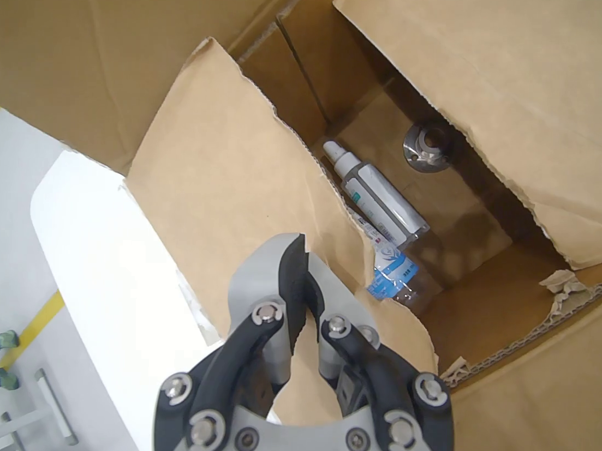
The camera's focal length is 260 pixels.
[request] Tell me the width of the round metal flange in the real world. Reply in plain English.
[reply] 0.05 m wide.
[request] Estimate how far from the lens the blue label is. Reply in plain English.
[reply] Estimated at 0.23 m.
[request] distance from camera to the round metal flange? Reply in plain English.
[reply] About 0.27 m.
